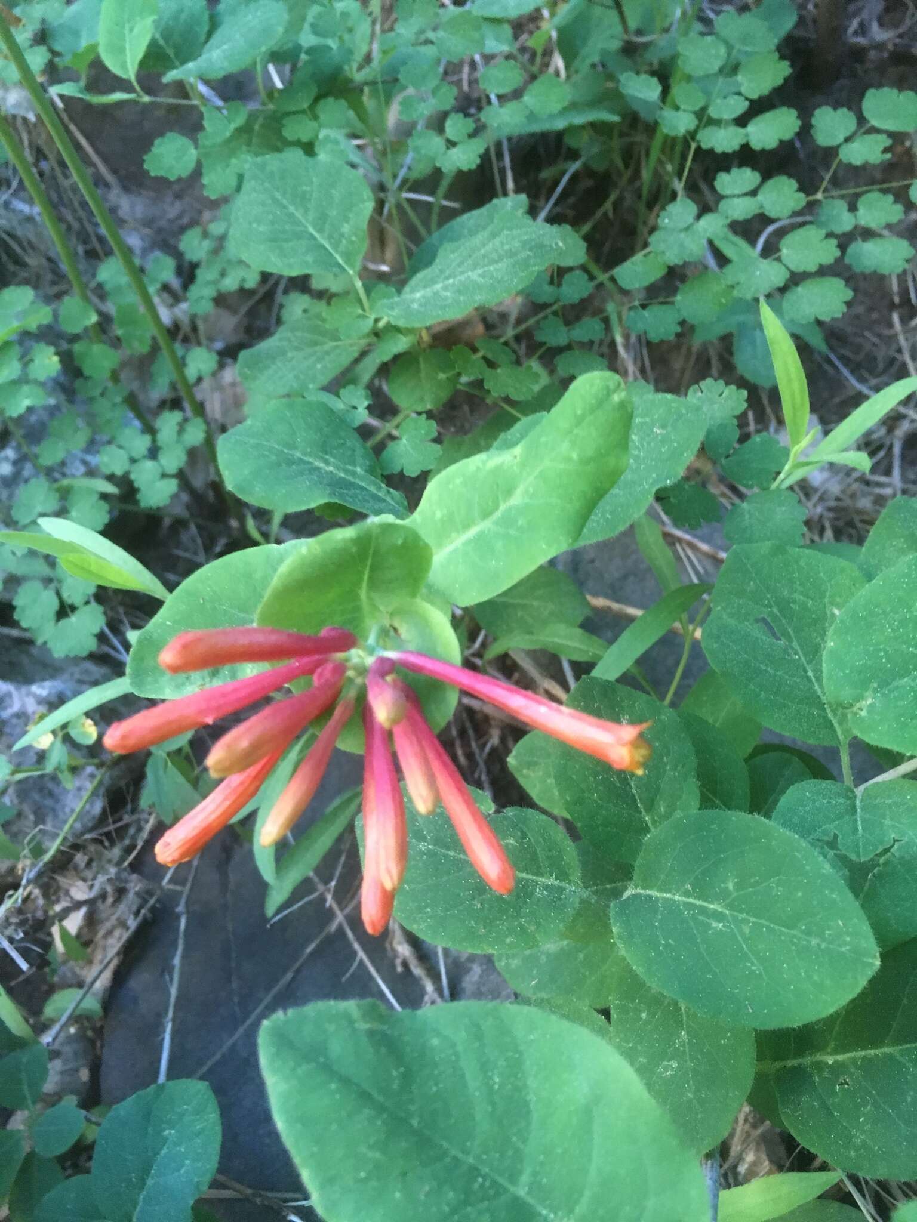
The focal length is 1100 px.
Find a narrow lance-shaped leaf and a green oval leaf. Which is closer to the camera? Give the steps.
Narrow lance-shaped leaf: pixel (787, 374), depth ≈ 22.7 cm
Green oval leaf: pixel (744, 923), depth ≈ 17.2 cm
Comparison: 17.2 < 22.7
Answer: green oval leaf
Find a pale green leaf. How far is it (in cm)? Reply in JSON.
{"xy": [526, 493], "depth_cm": 16.8}
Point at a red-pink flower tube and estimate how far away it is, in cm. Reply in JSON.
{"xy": [543, 714], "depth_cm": 16.1}
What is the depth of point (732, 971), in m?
0.169
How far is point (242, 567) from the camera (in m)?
0.186
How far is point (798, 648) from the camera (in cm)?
21.5
